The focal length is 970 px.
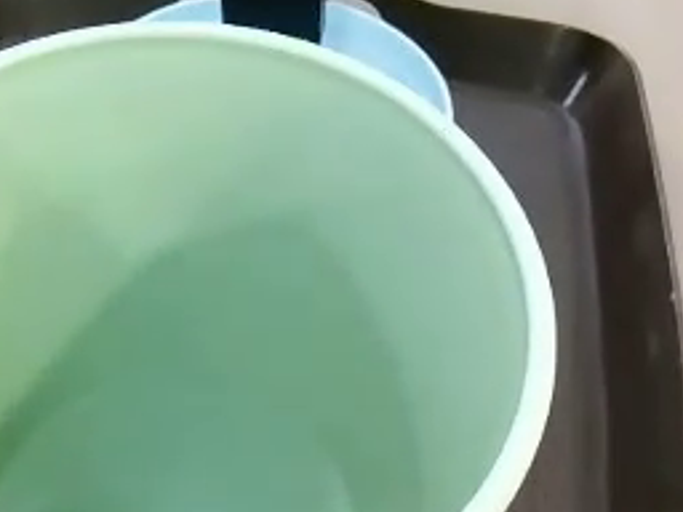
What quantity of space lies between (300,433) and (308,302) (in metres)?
0.029

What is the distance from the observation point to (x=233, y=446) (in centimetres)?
17.1

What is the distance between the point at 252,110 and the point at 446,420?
0.048m

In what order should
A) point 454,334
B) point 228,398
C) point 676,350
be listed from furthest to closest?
point 676,350 > point 228,398 > point 454,334

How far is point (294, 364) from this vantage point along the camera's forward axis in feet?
0.500

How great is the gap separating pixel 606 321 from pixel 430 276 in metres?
0.202

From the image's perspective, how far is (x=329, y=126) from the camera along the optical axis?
0.126m

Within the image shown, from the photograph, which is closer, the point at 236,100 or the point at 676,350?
the point at 236,100

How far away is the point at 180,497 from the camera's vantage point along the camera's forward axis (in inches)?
7.11

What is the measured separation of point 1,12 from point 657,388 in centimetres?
29.8

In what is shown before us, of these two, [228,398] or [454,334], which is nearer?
[454,334]

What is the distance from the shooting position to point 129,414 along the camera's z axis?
163 millimetres

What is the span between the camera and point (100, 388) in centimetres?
15.6

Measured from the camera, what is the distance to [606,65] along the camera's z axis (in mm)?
375

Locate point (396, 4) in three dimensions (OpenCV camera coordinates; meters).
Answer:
(0.024, -0.102, 0.386)

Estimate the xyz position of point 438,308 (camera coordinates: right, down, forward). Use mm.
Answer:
(12, 6, 121)

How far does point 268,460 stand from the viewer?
0.169 meters

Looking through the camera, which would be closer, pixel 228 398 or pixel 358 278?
pixel 358 278

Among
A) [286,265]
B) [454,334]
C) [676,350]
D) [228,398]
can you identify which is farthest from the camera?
[676,350]

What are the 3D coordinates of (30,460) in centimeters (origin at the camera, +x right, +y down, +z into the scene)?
(-5.1, 3.4, 15.3)

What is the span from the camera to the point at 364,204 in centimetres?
12.8

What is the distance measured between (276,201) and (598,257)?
8.56 inches
